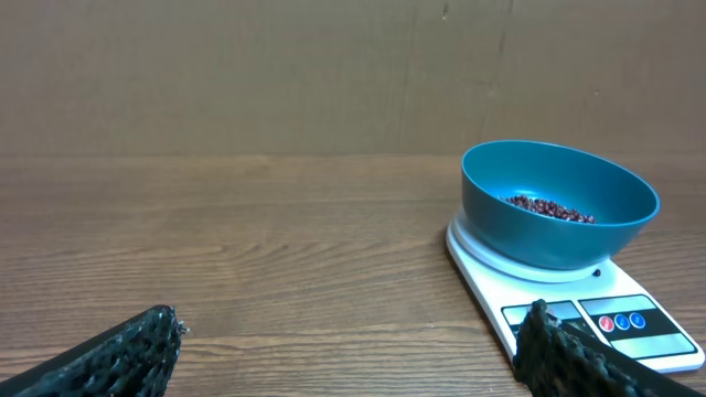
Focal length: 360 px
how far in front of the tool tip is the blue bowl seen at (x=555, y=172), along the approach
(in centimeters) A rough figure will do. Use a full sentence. Depth-wise, along the approach, the blue bowl lies in front of the fingers by 30 cm.
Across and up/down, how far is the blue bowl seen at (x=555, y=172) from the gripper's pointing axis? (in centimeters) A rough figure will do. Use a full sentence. To line the gripper up with the blue bowl seen at (x=555, y=172) in its own frame, it should move 23 cm right and 8 cm down.
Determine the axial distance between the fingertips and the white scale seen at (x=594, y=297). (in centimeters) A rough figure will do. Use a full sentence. Moving straight along its axis, the tool tip reaches the level of the white scale after 17 cm.
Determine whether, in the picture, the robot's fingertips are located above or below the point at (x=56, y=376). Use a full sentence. The robot's fingertips appear above the point at (x=56, y=376) in the picture.
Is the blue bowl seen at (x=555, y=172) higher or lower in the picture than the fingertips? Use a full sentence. In the picture, the blue bowl seen at (x=555, y=172) appears higher than the fingertips.
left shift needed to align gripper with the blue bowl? nope
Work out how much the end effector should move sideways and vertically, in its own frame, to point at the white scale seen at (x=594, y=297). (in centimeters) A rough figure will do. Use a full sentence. To line the gripper up with the white scale seen at (x=594, y=297) in its own frame, it should move 21 cm right and 14 cm down.
